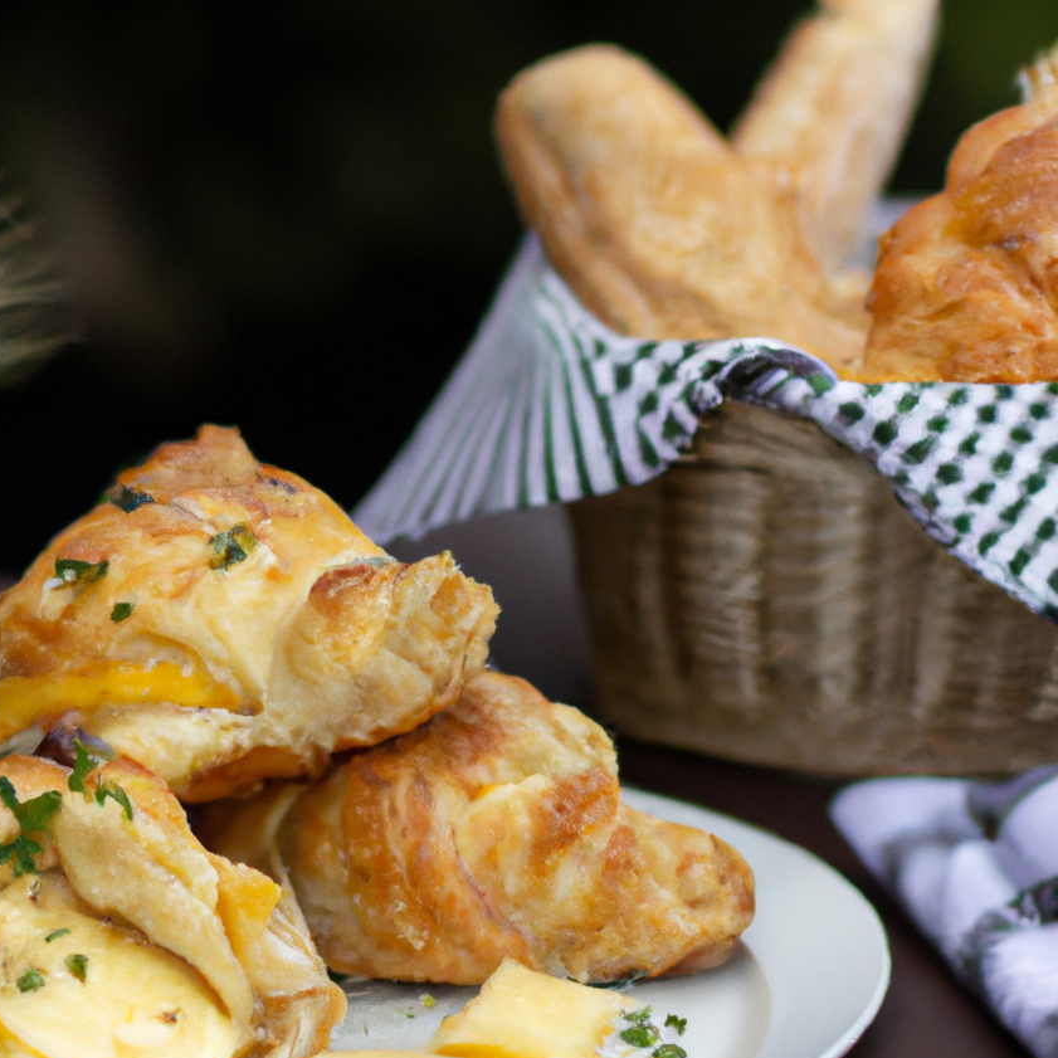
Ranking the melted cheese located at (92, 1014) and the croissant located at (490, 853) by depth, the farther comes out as the croissant.
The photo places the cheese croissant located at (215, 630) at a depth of forty-seven centimetres.
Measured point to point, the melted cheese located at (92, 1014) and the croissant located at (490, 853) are ten centimetres apart.
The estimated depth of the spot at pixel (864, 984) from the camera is forty-six centimetres.
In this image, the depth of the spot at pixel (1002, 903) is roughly fifty-one centimetres.
